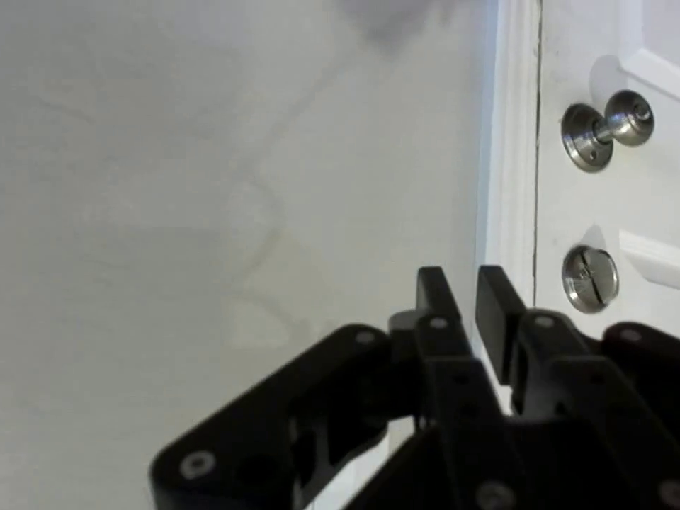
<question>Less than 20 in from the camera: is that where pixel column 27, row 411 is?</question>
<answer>Yes</answer>
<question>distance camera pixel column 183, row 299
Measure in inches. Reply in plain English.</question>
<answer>Pixel column 183, row 299 sits about 12.5 in away.</answer>
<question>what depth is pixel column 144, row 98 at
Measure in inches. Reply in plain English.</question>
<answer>Depth: 13.1 in.</answer>
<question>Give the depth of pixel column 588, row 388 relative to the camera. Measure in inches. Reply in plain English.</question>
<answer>Roughly 3.6 in.</answer>
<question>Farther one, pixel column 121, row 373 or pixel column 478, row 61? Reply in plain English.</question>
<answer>Pixel column 478, row 61 is the more distant one.</answer>
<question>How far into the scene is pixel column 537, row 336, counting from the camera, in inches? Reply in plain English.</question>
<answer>Its depth is about 4.7 in.</answer>
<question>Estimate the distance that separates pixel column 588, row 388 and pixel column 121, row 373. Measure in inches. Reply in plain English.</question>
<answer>10.5 in or so.</answer>
